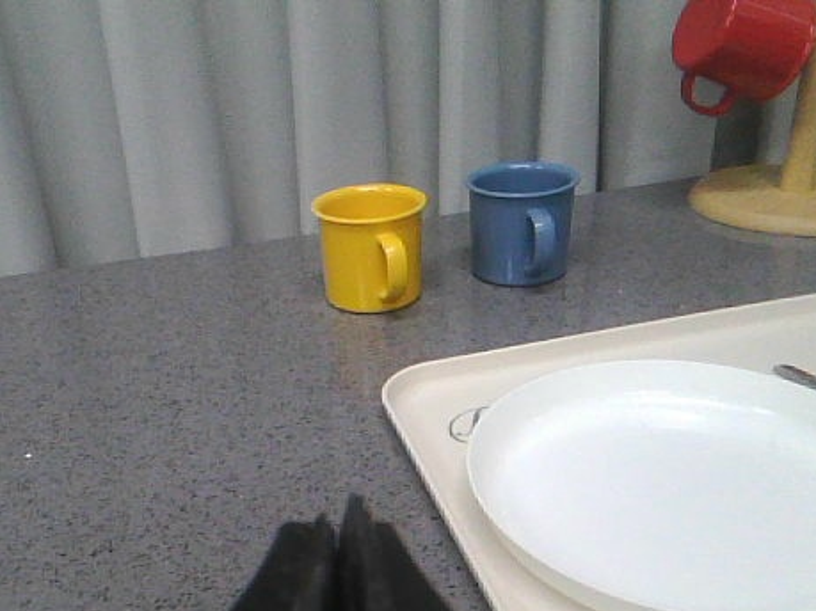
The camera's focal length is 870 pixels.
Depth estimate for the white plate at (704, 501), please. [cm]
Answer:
38.7
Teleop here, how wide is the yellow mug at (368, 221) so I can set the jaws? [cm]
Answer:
6.6
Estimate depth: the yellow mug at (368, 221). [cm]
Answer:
55.9
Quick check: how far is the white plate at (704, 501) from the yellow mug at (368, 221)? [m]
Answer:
0.273
